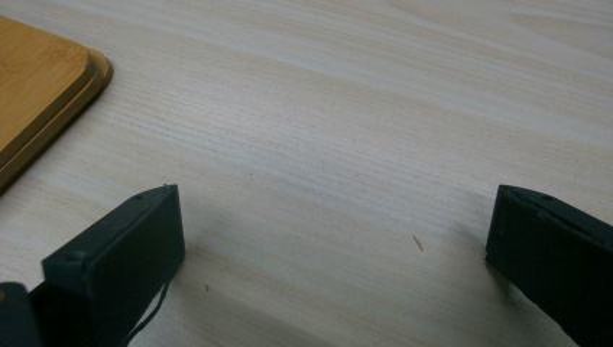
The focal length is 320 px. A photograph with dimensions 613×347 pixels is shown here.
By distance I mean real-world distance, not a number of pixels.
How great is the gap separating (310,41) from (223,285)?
0.353 ft

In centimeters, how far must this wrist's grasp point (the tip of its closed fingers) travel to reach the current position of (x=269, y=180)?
2.2

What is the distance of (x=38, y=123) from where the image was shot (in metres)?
0.108

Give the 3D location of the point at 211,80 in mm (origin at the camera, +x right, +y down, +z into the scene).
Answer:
(-39, -39, 130)

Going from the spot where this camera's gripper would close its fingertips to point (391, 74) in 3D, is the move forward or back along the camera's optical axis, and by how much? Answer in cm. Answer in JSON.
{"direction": "forward", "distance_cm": 1.8}

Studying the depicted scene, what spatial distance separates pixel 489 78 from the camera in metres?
0.129

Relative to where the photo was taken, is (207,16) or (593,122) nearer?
(593,122)

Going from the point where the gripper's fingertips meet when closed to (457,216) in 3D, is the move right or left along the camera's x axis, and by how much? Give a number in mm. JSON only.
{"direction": "right", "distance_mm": 40}

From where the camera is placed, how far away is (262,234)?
0.100 metres

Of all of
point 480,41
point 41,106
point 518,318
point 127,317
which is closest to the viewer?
point 127,317

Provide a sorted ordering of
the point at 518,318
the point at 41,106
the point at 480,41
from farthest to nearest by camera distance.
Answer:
the point at 480,41 > the point at 41,106 > the point at 518,318

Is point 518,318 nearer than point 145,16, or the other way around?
point 518,318

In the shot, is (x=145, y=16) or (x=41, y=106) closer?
(x=41, y=106)

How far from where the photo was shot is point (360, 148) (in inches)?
4.50

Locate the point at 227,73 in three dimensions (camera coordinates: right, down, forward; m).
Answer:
(-0.033, -0.042, 0.132)

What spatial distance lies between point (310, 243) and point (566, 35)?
5.87 inches

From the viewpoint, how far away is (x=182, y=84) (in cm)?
12.9

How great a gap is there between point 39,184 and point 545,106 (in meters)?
0.190

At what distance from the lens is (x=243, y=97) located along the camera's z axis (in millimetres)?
126

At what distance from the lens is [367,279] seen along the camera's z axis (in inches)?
3.65

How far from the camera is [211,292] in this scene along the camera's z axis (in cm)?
9.2

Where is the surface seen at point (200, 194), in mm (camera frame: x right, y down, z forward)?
(-36, 7, 106)

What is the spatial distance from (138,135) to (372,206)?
0.090 m

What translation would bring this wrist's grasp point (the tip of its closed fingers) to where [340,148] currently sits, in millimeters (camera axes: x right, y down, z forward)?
(4, -16, 2)

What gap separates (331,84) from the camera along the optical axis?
12.9 centimetres

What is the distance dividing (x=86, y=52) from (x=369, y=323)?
14.1 cm

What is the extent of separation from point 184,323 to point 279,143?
2.54 inches
